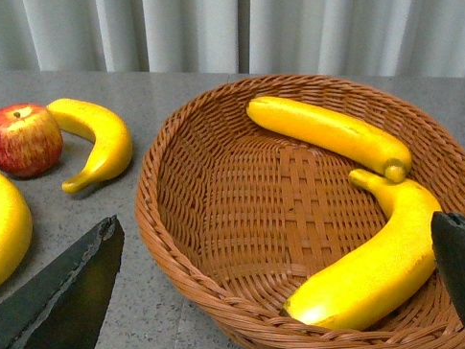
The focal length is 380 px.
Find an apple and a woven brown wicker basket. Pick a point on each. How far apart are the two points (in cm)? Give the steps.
Apple: at (21, 133), depth ~ 36.2 cm
Woven brown wicker basket: at (247, 208), depth ~ 32.6 cm
Offset across the image ~ 22.4 cm
Depth offset = 36.2 - 32.6 = 3.6 cm
Distance = sqrt(offset across the image**2 + depth offset**2) = sqrt(22.4**2 + 3.6**2) = 22.7 cm
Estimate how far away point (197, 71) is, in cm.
67.7
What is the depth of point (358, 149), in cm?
35.5
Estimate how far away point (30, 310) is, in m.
0.07
